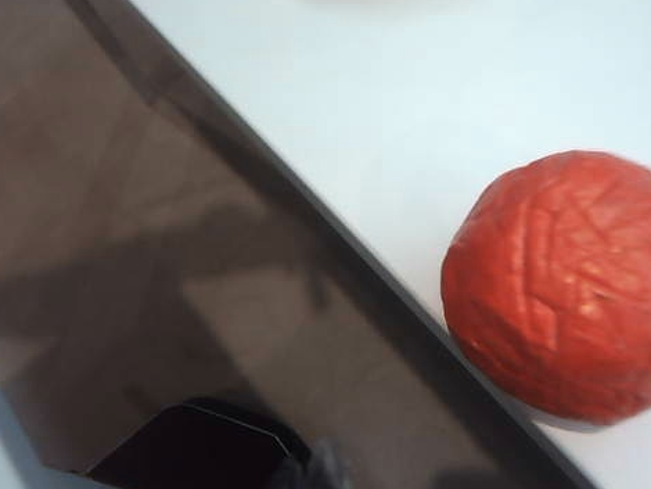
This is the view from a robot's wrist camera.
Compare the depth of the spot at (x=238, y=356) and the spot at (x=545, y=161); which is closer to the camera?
spot at (x=545, y=161)
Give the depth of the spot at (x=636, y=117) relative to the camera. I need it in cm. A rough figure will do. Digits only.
23
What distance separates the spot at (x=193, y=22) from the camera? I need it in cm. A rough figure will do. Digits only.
29
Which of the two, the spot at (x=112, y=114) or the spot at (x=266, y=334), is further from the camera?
spot at (x=112, y=114)
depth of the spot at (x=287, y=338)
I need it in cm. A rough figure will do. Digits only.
104
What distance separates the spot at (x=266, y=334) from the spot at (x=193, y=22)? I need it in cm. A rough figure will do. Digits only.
79
